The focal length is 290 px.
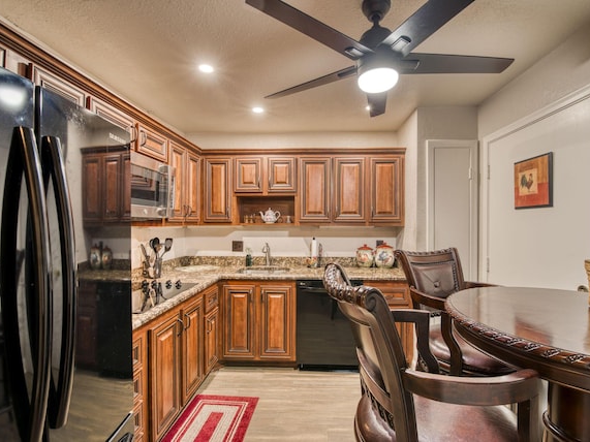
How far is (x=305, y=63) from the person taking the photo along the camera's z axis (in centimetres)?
202

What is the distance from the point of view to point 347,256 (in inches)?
140

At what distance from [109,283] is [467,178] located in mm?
2948

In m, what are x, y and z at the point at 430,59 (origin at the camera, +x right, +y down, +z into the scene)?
(0.69, -0.83, 1.48)

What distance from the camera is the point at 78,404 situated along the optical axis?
98 cm

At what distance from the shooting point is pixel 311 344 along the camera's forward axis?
284 cm

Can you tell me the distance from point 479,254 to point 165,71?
3094mm

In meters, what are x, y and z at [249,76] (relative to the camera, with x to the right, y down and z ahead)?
(-0.34, -1.08, 2.22)

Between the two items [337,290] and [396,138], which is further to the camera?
[396,138]

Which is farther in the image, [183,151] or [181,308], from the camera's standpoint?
[183,151]

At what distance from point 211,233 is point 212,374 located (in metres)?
1.60

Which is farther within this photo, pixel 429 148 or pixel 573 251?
pixel 429 148

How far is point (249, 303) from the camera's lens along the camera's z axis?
2884 millimetres

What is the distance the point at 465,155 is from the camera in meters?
2.79

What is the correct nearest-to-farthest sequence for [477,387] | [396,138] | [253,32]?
[477,387], [253,32], [396,138]

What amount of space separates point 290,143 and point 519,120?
89.0 inches

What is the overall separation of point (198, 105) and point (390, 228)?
2478 millimetres

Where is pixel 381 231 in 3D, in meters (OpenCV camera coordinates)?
(1.06, 0.13, 3.54)

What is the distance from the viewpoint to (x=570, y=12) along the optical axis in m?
1.54

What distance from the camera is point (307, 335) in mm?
2843

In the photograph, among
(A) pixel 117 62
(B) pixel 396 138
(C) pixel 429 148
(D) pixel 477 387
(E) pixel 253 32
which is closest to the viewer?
(D) pixel 477 387

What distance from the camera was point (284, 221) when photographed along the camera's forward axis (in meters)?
3.50

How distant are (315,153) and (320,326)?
184cm
